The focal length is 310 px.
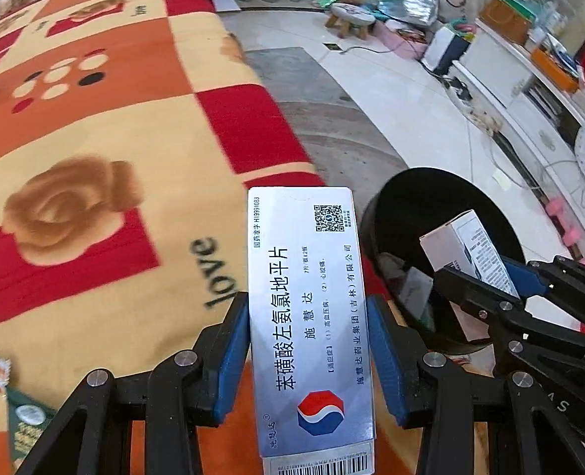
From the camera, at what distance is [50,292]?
0.164 meters

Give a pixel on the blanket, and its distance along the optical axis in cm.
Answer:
(80, 142), 22.7 cm

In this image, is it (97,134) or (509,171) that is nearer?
(97,134)

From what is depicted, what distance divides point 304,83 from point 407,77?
630 mm

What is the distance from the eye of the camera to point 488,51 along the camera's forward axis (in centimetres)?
110.7

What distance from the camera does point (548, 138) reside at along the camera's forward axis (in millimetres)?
1001

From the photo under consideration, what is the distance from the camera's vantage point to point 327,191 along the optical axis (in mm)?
126

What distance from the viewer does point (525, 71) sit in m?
0.972

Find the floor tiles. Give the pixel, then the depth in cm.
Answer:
(418, 117), 117.9 cm

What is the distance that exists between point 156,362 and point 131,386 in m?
0.105

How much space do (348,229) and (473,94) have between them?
1.678 m

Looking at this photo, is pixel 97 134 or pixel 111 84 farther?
pixel 111 84

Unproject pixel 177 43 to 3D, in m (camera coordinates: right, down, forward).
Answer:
(-0.158, -0.257, 0.330)

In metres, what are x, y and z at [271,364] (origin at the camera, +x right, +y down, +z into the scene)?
(-0.008, 0.044, 0.100)

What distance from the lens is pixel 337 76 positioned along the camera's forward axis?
3.966ft

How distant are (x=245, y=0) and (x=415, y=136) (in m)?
1.478

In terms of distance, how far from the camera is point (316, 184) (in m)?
0.251

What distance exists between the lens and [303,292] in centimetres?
11.0

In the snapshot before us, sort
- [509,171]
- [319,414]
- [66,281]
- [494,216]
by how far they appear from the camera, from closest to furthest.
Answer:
[319,414]
[66,281]
[494,216]
[509,171]
